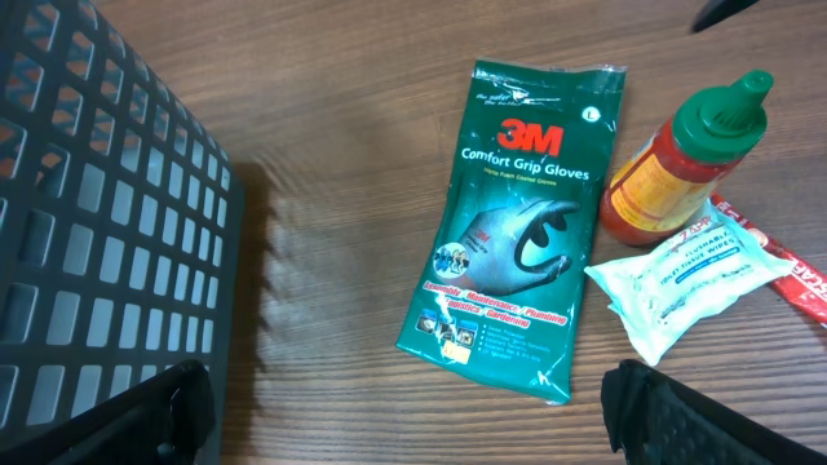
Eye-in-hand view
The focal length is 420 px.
<question>If we cropped this photo down to only its right half, would the bottle near 662,186 still be in it?</question>
<answer>yes</answer>
<question>If only the bottle near 662,186 can be moved, which way, left or right, should it go in the camera image to line up with the gripper?</question>
<answer>left</answer>
